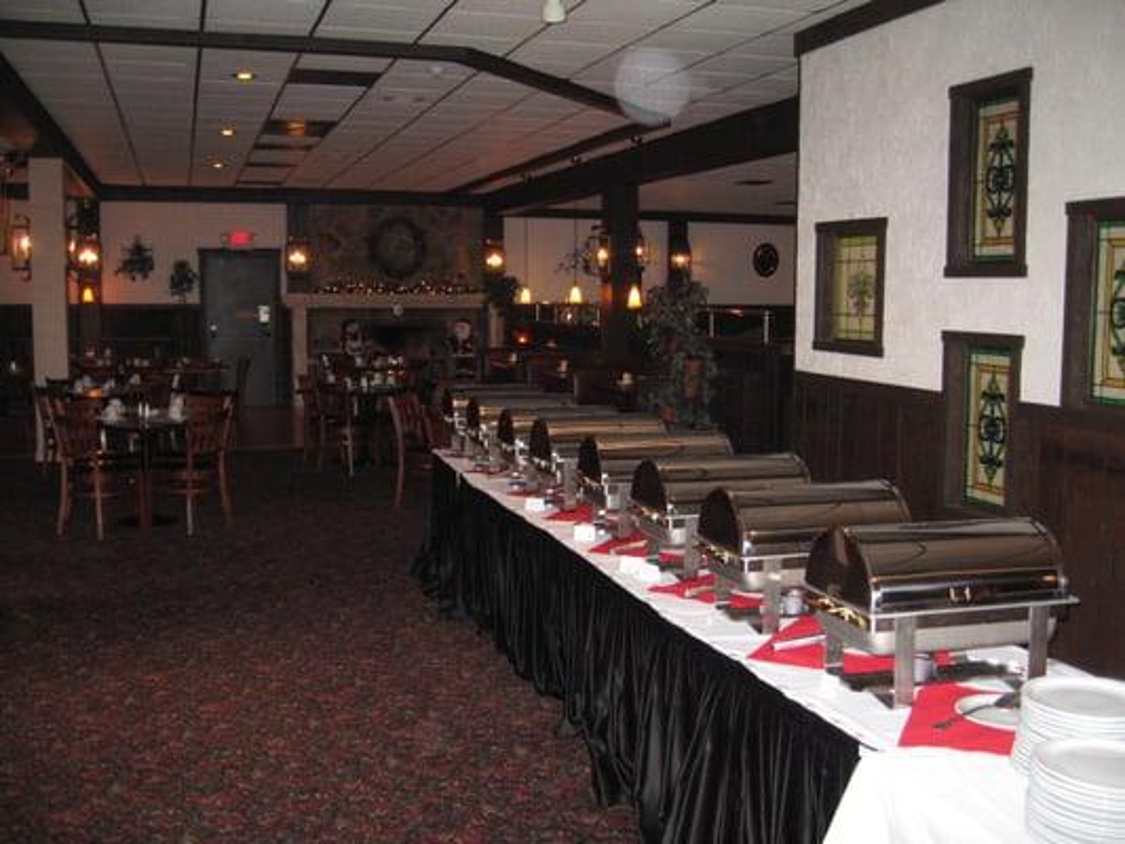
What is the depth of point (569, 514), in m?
4.186
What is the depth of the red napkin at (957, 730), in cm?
210.7
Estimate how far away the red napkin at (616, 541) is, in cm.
369.7
